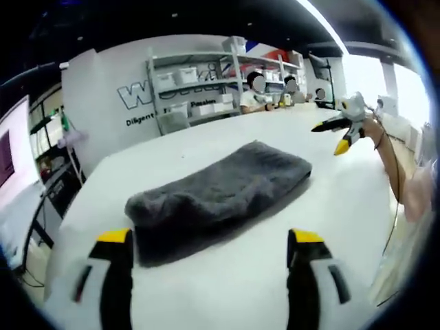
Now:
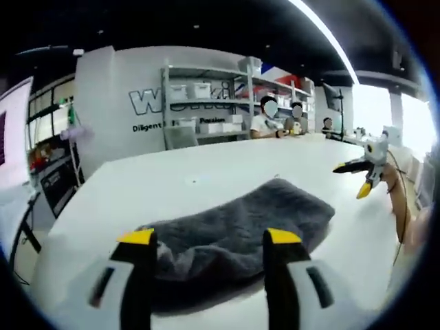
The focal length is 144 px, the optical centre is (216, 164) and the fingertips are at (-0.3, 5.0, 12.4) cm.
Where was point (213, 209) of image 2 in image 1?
[193, 173]
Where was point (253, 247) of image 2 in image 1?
[224, 198]
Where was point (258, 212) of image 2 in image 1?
[233, 170]
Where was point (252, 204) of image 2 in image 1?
[228, 165]
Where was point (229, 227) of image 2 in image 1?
[206, 184]
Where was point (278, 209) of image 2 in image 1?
[253, 167]
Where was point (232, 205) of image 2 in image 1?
[210, 168]
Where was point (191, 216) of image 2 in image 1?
[174, 182]
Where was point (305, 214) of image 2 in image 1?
[280, 169]
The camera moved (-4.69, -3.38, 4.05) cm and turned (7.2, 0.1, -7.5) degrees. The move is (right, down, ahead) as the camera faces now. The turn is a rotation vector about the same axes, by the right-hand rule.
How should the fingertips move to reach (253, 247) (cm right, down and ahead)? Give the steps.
Match in image 1: (224, 198)
Lens distortion: too large to triangulate
Estimated depth ≈ 16.8 cm
Right of the camera ≈ 5.1 cm
Down from the camera ≈ 11.3 cm
From the fingertips = (right, down, depth) - fingertips = (5.1, 11.3, 16.8) - (-0.3, 5.0, 12.4) = (5.4, 6.3, 4.4) cm
Between the fingers? no
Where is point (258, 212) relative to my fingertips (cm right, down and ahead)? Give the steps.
Match in image 1: (233, 170)
Lens distortion: too large to triangulate
Estimated depth ≈ 24.3 cm
Right of the camera ≈ 7.7 cm
Down from the camera ≈ 8.6 cm
From the fingertips = (right, down, depth) - fingertips = (7.7, 8.6, 24.3) - (-0.3, 5.0, 12.4) = (8.0, 3.6, 11.9) cm
Between the fingers? no
